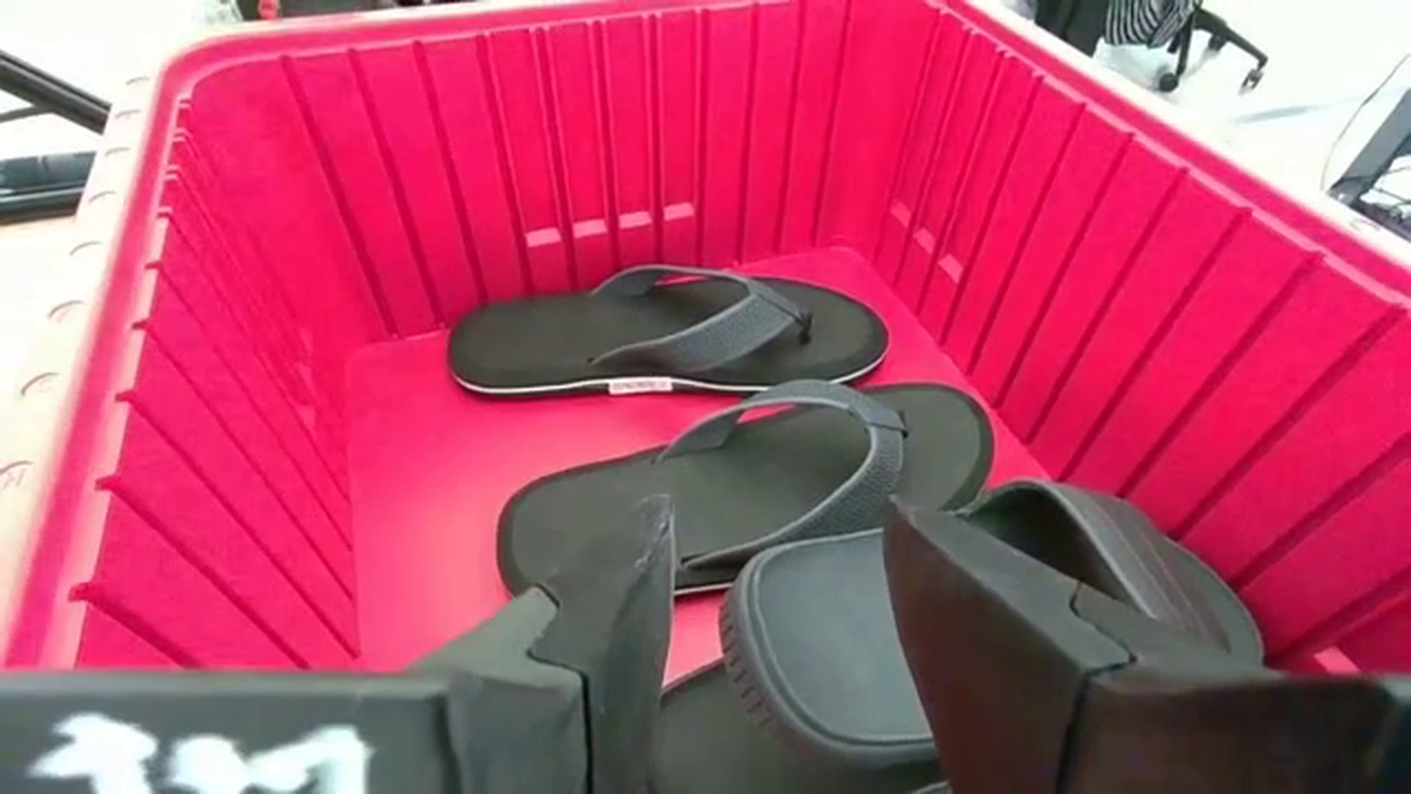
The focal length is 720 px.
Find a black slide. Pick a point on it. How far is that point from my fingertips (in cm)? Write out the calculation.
Where the fingertips would meet: at (778, 523), depth ~ 10.9 cm
Black slide: at (713, 331), depth ~ 42.7 cm
Ahead = object depth - fingertip depth = 42.7 - 10.9 = 31.8 cm
Right of the fingertips ~ -0.8 cm
Down from the fingertips ~ -6.0 cm
Total distance = sqrt(ahead**2 + right**2 + down**2) = sqrt(31.8**2 + (-0.8)**2 + (-6.0)**2) = 32.4 cm
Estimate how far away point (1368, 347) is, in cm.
25.7
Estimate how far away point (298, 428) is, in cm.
34.7
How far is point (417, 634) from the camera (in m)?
0.35
